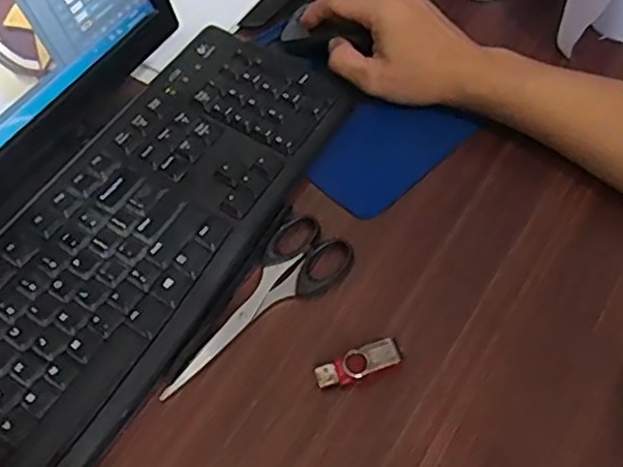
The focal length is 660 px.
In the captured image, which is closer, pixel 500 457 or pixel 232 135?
pixel 500 457

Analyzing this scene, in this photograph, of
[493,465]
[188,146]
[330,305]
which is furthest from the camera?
[188,146]

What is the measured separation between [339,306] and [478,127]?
179 millimetres

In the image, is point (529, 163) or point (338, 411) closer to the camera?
point (338, 411)

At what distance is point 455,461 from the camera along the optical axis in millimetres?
385

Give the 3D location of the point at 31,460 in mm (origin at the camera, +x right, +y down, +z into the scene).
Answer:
(-161, 130, 395)

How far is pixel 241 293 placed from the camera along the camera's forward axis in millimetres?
447

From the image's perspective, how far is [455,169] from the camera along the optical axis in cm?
48.2

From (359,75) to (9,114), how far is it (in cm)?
24.6

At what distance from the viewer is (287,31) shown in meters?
0.57

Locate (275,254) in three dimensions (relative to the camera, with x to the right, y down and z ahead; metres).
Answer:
(-0.025, 0.014, 0.459)

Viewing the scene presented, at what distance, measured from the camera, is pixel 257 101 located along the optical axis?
1.682 ft

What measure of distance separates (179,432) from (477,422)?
0.587 feet

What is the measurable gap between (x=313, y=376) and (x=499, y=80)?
0.812 ft

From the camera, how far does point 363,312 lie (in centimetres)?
43.6

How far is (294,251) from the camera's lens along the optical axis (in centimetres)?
46.1

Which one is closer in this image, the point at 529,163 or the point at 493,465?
the point at 493,465

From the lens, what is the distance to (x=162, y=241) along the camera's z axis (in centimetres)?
45.5

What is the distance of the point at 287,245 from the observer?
46.3cm

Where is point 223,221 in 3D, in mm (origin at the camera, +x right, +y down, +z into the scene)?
(-61, -9, 465)

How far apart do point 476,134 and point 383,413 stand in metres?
0.22

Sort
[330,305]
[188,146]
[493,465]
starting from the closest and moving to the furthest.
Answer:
[493,465], [330,305], [188,146]

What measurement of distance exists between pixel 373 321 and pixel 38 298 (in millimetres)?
217
